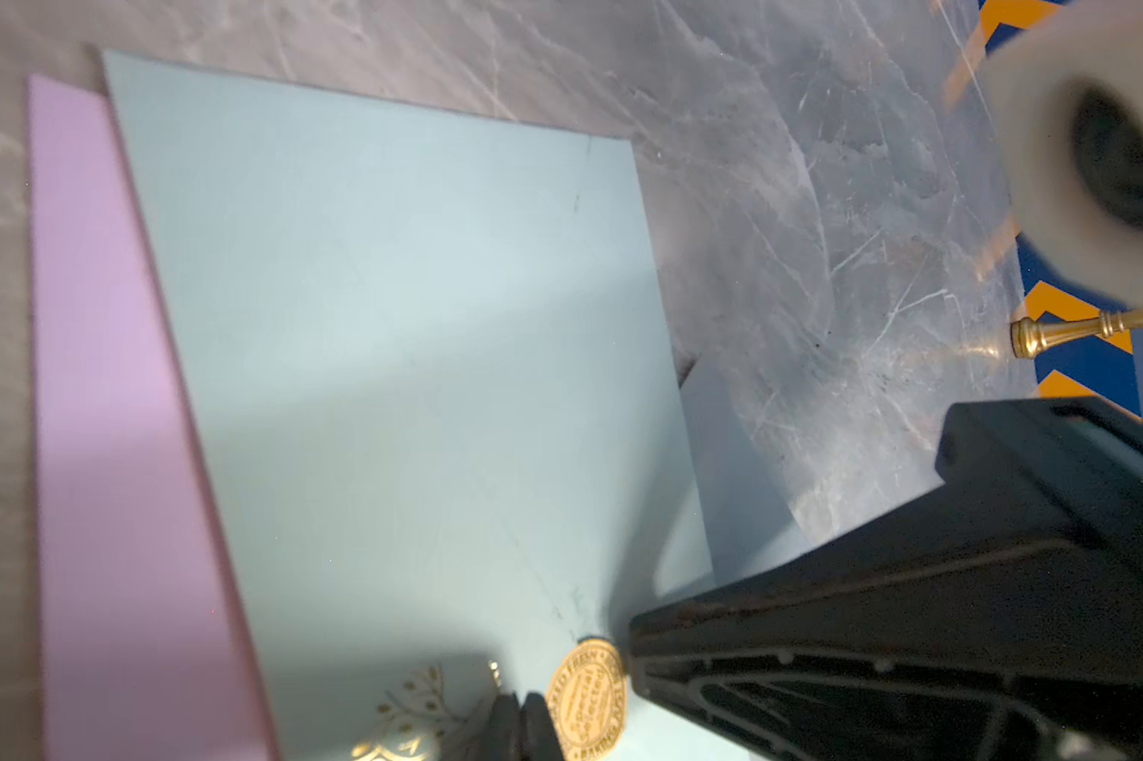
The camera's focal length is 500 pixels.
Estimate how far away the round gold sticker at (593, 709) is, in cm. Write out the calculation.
True size ≈ 2.5 cm
Edge pixels: (574, 649), (607, 753)
Apparent size = √((607 − 574)² + (753 − 649)²) = 109 px
Depth = focal length × true size / apparent size = 500 × 2.5 / 109 = 11.5 cm
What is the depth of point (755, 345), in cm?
16.5
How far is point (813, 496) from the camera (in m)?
0.182
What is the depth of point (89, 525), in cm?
6.4
